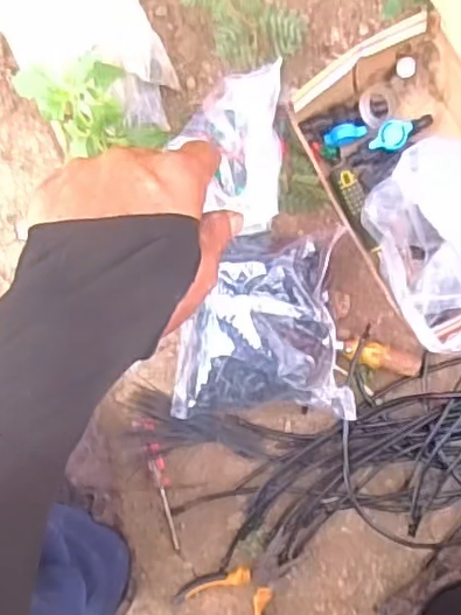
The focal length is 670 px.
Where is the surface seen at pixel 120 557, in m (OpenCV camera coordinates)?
(-0.107, 0.244, 0.626)

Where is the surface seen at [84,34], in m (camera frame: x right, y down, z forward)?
(-0.154, -0.282, 0.760)

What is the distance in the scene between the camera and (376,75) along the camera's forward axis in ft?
2.51

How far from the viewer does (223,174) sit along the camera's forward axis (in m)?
0.72

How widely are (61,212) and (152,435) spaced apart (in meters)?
0.47

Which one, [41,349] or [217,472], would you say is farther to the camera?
[217,472]

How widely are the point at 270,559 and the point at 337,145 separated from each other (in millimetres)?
469

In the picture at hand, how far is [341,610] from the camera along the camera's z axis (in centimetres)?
72.1

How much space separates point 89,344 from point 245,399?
475mm

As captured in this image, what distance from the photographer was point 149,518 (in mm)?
745

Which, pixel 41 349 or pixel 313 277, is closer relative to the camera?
pixel 41 349

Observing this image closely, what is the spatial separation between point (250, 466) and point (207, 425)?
6.9 centimetres

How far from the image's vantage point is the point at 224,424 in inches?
29.37

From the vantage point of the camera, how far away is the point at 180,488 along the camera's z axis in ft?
2.43

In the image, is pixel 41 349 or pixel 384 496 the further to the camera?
pixel 384 496

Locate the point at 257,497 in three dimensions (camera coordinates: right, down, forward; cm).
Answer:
(3.1, 22.0, 74.8)

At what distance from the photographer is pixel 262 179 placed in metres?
0.72

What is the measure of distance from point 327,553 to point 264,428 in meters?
0.16

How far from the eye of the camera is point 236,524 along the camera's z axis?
2.429 feet

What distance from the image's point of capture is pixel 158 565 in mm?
739

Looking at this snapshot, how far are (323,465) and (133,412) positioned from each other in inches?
8.84
